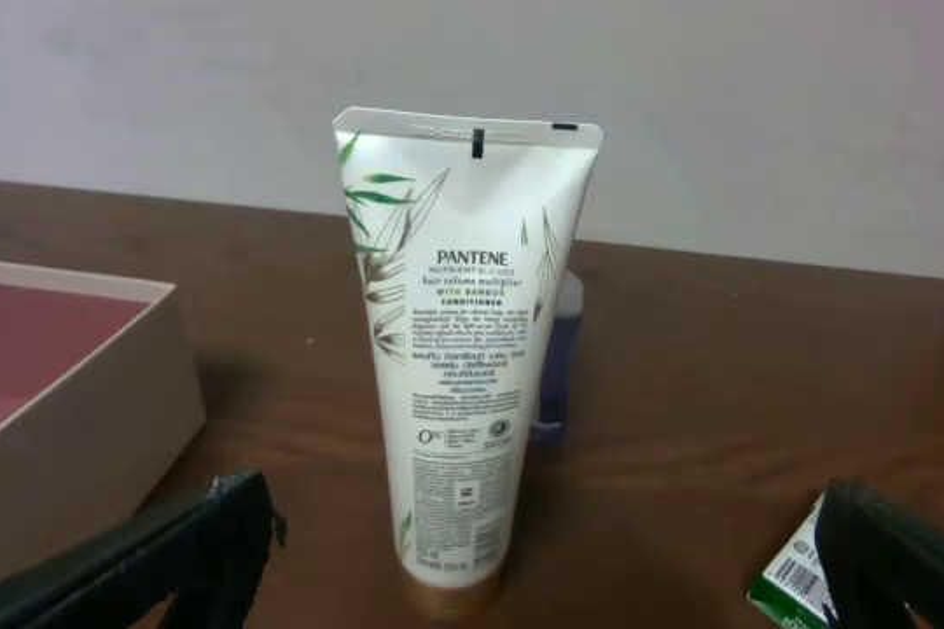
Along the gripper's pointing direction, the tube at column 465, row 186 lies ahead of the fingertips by nine centimetres.
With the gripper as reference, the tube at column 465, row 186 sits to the left.
